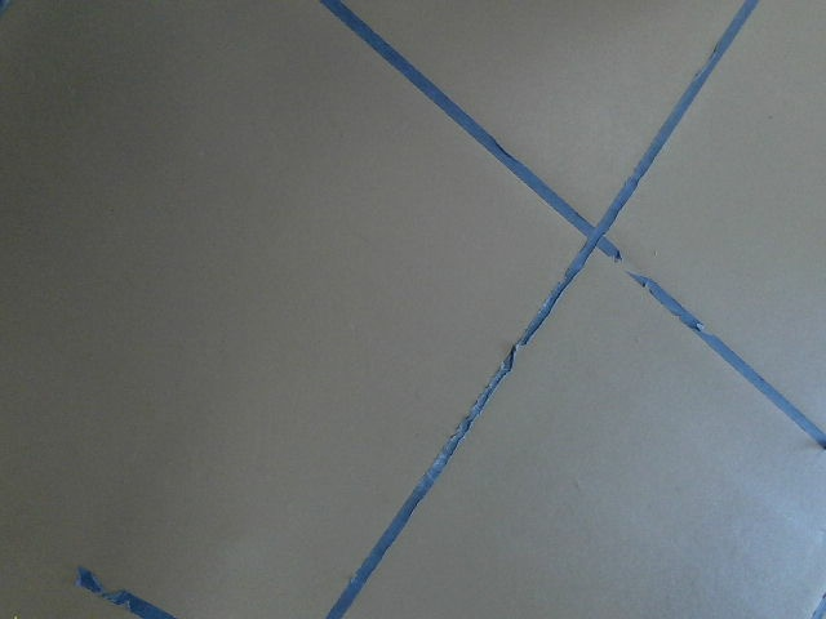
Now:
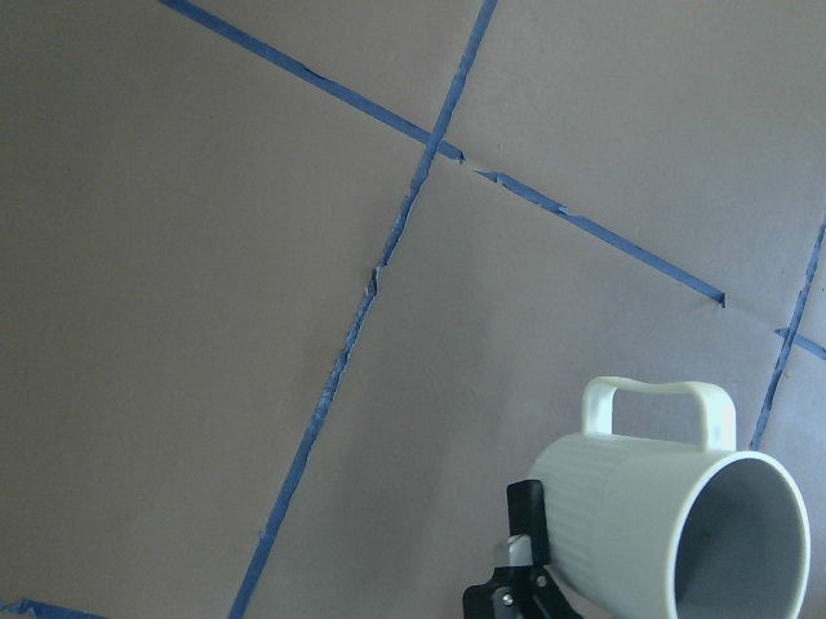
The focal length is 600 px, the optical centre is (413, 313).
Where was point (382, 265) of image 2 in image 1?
[522, 343]
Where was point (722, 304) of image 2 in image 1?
[825, 451]
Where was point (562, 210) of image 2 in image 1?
[698, 327]
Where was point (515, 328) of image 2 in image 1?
[630, 431]
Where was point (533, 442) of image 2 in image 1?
[621, 548]
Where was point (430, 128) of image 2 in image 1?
[595, 222]
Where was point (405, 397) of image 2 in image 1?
[513, 476]
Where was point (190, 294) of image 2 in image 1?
[343, 334]
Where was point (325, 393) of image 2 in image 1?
[441, 456]
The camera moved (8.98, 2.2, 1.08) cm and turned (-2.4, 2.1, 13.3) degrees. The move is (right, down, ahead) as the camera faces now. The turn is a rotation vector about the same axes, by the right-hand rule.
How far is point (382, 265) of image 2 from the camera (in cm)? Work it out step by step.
In image 1: (522, 343)
Lens distortion: small
Corrected for the turn = (522, 343) rotated by (2.4, -2.1, -13.3) degrees = (501, 295)
Parallax in x = 501 - 382 = 119 px
Pixels from centre = 501 - 413 = 88 px
Depth = (focal length * move right - pixels from centre * move ahead) / parallax = (600 * 8.98 - 88 * 1.08) / 119 = (5388 - 95.04) / 119 = 5292.96 / 119 = 44.5 cm
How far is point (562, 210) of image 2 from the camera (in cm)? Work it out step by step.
In image 1: (698, 327)
Lens distortion: small
Corrected for the turn = (698, 327) rotated by (2.4, -2.1, -13.3) degrees = (665, 240)
Parallax in x = 665 - 562 = 103 px
Pixels from centre = 665 - 413 = 252 px
Depth = (focal length * move right - pixels from centre * move ahead) / parallax = (600 * 8.98 - 252 * 1.08) / 103 = (5388 - 272.16) / 103 = 5115.84 / 103 = 49.7 cm
